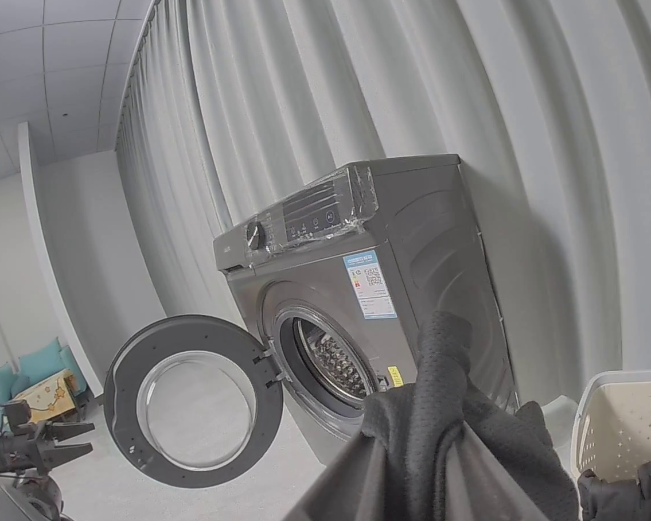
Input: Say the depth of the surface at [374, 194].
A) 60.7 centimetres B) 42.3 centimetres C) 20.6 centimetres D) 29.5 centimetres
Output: B)
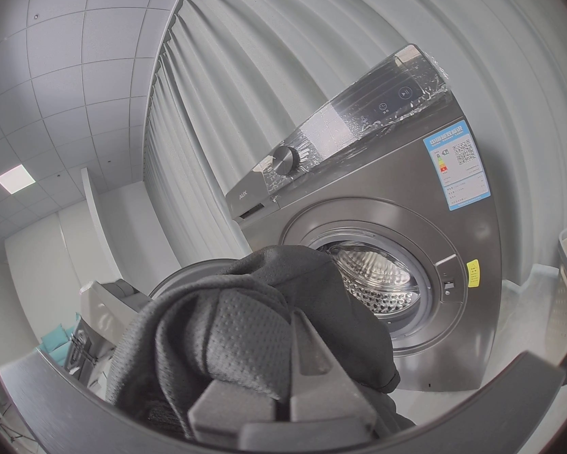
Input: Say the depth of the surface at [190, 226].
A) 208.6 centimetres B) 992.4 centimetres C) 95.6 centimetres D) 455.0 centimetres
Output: A)
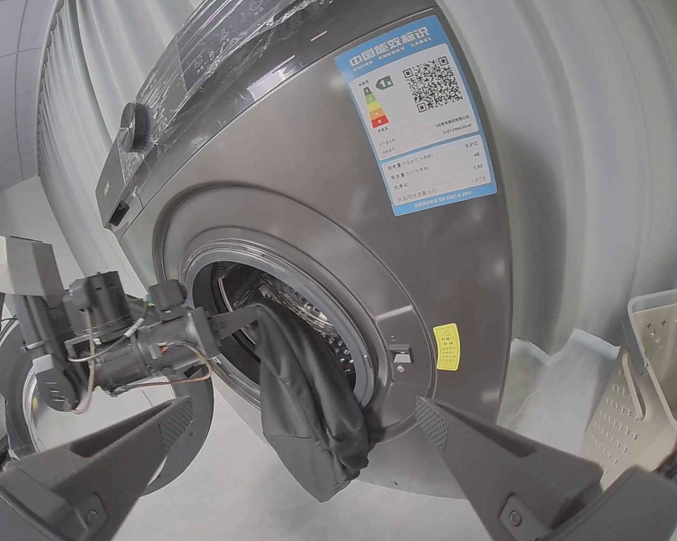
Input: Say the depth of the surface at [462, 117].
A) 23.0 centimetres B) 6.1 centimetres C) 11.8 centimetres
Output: C)
